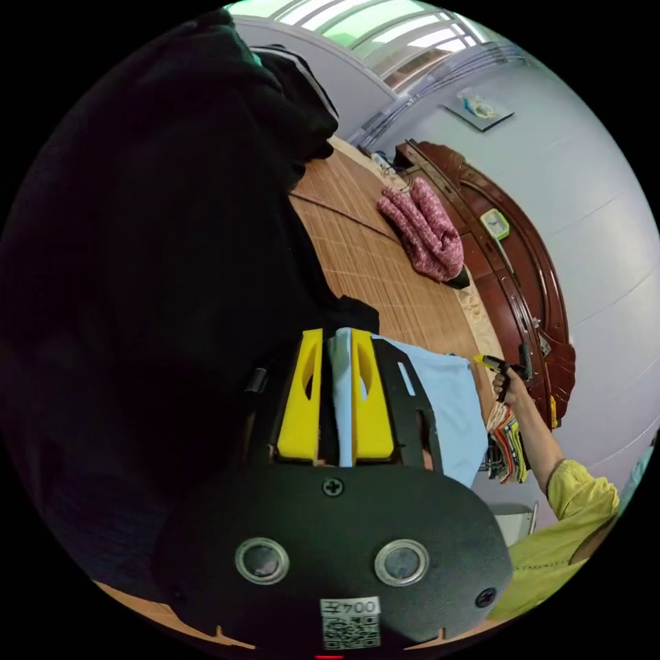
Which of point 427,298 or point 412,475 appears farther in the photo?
point 427,298

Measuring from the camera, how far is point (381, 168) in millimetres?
1013

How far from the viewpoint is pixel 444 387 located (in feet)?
1.310

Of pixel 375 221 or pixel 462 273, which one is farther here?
pixel 462 273

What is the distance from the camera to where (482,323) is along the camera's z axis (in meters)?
0.857

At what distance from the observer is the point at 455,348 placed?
0.576 m

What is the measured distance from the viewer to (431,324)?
50.1 centimetres

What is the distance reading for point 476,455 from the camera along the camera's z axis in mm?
423

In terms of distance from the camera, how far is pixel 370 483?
0.046 m

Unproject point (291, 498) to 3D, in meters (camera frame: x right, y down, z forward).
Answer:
(-0.011, 0.045, 0.043)

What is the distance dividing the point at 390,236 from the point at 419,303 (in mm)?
225

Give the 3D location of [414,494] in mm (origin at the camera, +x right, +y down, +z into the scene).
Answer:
(25, 47, 43)

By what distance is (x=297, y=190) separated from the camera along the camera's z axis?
32.7 cm

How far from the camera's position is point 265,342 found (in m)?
0.160

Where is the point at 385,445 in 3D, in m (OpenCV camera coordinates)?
(0.019, 0.039, 0.063)

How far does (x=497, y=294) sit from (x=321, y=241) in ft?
3.658

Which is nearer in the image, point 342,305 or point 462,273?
point 342,305

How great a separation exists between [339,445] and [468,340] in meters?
0.827

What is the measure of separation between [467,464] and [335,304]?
21.57 inches

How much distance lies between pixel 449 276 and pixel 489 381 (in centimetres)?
58.9

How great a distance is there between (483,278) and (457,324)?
1.688 ft

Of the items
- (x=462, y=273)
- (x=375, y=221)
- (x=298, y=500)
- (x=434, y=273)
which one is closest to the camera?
(x=298, y=500)

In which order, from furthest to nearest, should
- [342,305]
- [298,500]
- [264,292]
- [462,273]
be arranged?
[462,273]
[342,305]
[264,292]
[298,500]
